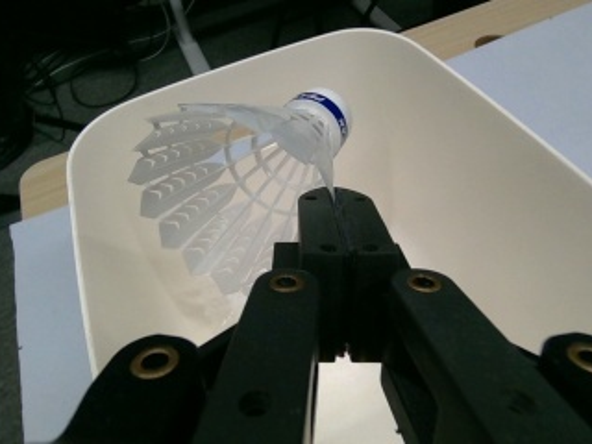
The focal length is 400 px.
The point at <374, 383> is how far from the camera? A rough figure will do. 25 cm
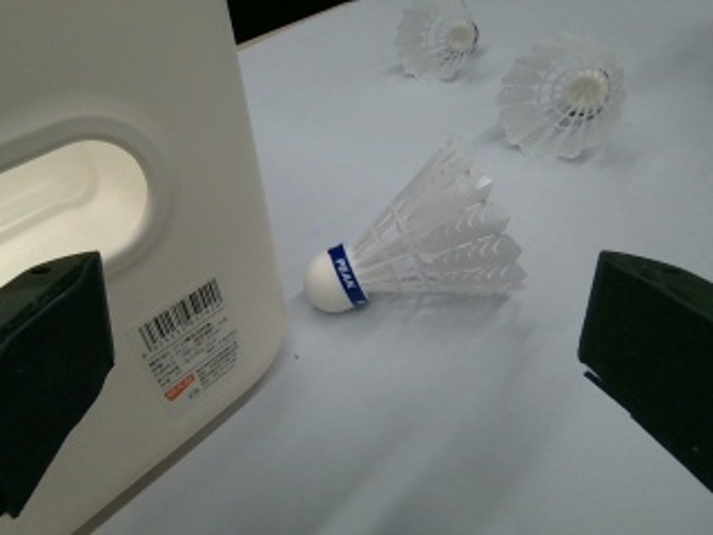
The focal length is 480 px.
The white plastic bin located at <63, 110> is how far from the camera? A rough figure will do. 8 cm
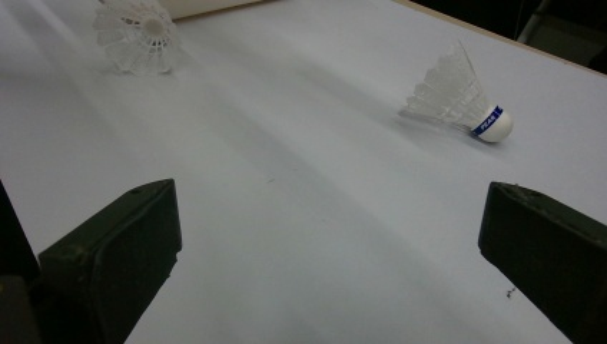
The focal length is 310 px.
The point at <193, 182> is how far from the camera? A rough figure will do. 19 cm
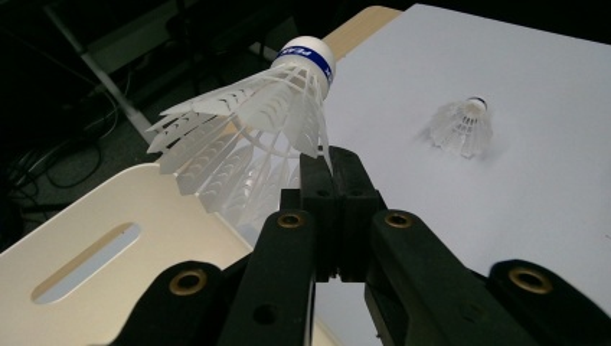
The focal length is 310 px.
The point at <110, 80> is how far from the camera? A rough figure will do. 142 cm
